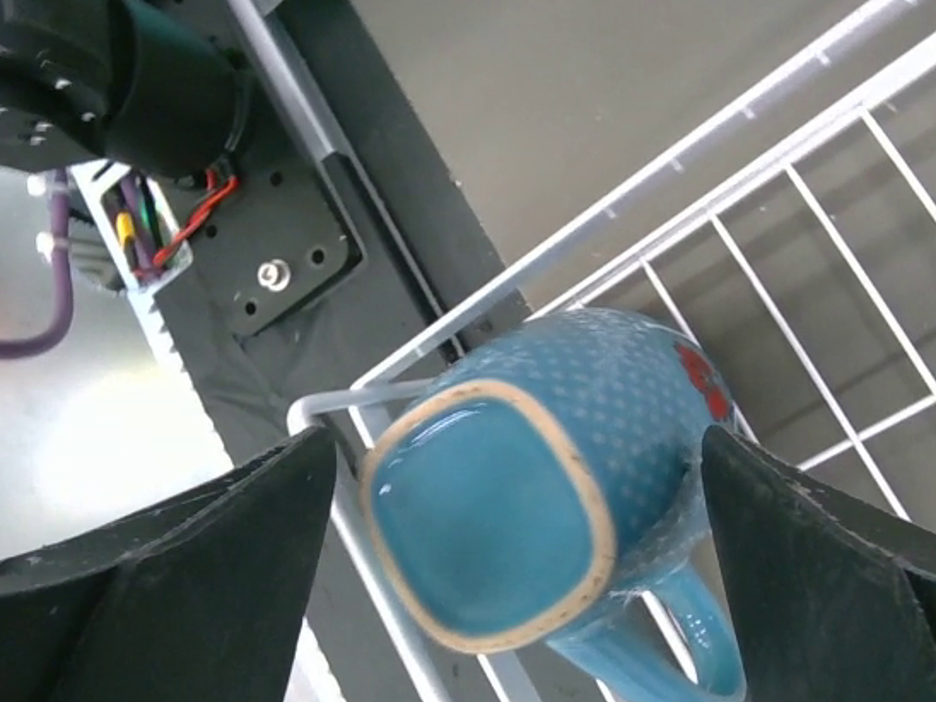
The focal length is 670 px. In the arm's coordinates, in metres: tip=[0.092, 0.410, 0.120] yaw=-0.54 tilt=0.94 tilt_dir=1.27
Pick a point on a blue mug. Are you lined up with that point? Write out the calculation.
Blue mug: pixel (561, 431)
Where the gripper would land if it went straight down: (517, 441)
Gap right in the picture: about 0.016 m
Gap up in the picture: about 0.005 m
Picture right, in the arm's axes = (cos(yaw), sin(yaw)) = (cos(-0.54), sin(-0.54)) = (0.858, -0.514)
Picture up, in the arm's axes = (-sin(yaw), cos(yaw)) = (0.514, 0.858)
Move = gap right * picture right + gap up * picture up = 0.016 * (0.858, -0.514) + 0.005 * (0.514, 0.858) = (0.016, -0.004) m
Goal = tip + move = (0.092, 0.410) + (0.016, -0.004) = (0.108, 0.406) m
Length of the move = sqrt(0.016^2 + (-0.004)^2) = 0.016 m
Lined up (within 0.02 m)? 0.016 < 0.02, so yes
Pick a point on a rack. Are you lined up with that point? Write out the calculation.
Rack: pixel (757, 171)
Where the gripper would land if it went straight down: (517, 441)
Gap right in the picture: about 0.052 m
Gap up in the picture: about 0.077 m
Picture right, in the arm's axes = (cos(yaw), sin(yaw)) = (cos(-0.54), sin(-0.54)) = (0.858, -0.514)
Picture up, in the arm's axes = (-sin(yaw), cos(yaw)) = (0.514, 0.858)
Move = gap right * picture right + gap up * picture up = 0.052 * (0.858, -0.514) + 0.077 * (0.514, 0.858) = (0.084, 0.039) m
Goal = tip + move = (0.092, 0.410) + (0.084, 0.039) = (0.176, 0.449) m
Length of the move = sqrt(0.084^2 + 0.039^2) = 0.093 m
Lined up (within 0.02 m)? 0.093 >= 0.02, so no
